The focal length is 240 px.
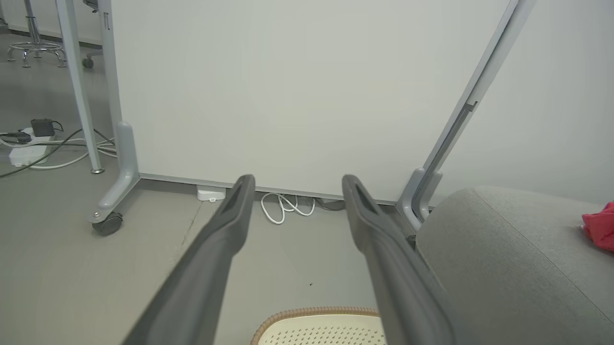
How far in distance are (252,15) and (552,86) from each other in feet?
3.082

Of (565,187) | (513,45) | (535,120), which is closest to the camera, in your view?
(513,45)

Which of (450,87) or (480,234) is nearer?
(480,234)

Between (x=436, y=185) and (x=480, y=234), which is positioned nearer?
(x=480, y=234)

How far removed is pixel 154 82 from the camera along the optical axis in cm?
59.4

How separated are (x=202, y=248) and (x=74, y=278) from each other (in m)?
0.679

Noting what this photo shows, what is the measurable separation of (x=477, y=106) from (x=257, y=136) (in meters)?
0.701

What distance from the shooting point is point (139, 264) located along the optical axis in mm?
554

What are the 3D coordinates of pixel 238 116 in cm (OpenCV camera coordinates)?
(-19.5, -13.7, 66.6)

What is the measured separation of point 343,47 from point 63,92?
1599 mm

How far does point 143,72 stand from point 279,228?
58.0 cm

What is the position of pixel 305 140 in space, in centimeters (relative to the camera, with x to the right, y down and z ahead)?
(-0.3, -7.4, 72.9)

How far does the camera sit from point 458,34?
0.619 metres

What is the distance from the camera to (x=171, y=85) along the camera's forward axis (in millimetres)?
604

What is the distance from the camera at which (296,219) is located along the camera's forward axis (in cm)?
82.1

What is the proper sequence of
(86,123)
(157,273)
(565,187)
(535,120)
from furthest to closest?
(565,187)
(535,120)
(86,123)
(157,273)

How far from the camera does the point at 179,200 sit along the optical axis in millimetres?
768

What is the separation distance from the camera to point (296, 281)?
614 millimetres

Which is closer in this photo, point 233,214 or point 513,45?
point 233,214

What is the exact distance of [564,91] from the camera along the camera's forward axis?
2.376ft

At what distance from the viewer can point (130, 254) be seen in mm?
569

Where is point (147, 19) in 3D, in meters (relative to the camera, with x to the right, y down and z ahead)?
(-0.367, -0.334, 0.523)

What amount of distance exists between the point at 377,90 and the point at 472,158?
473 mm
